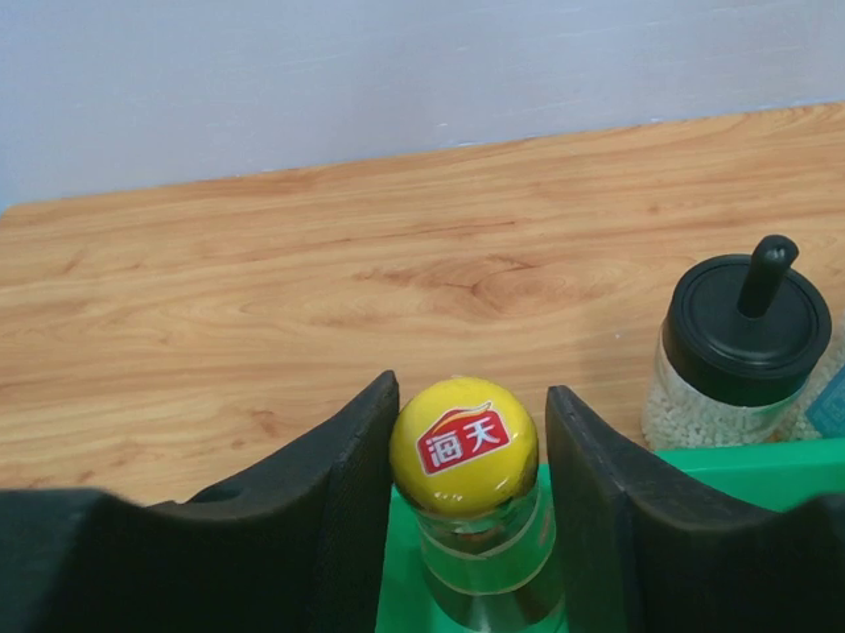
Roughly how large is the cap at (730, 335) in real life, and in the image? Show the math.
Physical size ≈ 6.5 cm
Endpoints: (672, 365), (818, 293)
Size in the image = sqrt((818 - 672)^2 + (365 - 293)^2) = 163 px
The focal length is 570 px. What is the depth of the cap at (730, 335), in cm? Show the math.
Depth = focal length * physical size / size in the image = 570 * 6.5 / 163 = 22.7 cm
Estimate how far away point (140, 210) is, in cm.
48.4
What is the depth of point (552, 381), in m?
0.344
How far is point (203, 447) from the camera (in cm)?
34.6
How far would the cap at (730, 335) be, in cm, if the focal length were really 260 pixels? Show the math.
Depth = focal length * physical size / size in the image = 260 * 6.5 / 163 = 10.4 cm
